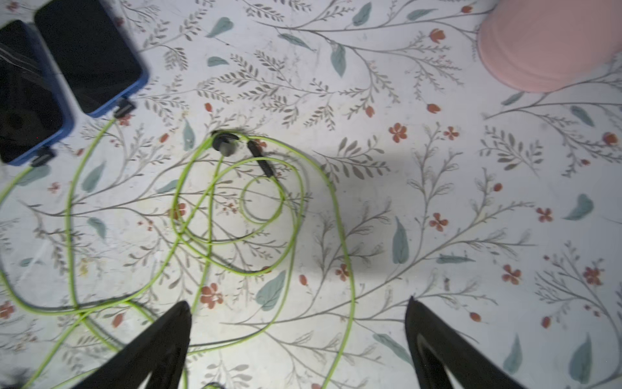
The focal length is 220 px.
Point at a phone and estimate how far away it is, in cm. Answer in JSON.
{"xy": [102, 69], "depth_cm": 21.8}
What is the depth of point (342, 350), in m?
0.17
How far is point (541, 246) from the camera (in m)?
0.17
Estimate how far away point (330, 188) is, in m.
0.19
